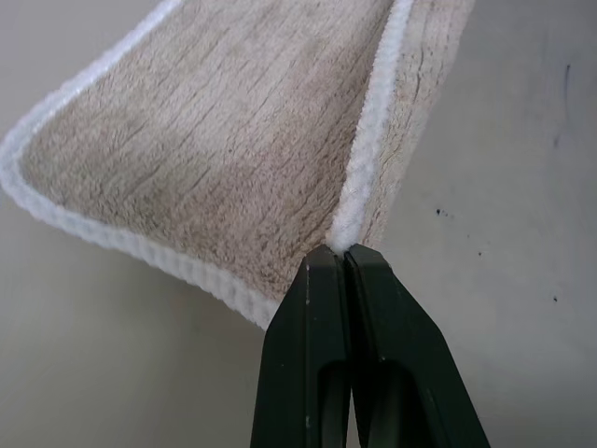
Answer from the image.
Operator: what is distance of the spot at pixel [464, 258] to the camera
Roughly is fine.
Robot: about 7 inches
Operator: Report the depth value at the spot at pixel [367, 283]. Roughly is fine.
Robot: about 3 inches
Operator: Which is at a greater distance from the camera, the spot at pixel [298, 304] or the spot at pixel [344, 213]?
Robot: the spot at pixel [344, 213]
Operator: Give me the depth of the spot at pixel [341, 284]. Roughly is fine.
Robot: about 3 inches
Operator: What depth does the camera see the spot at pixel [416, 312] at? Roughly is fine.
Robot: about 3 inches
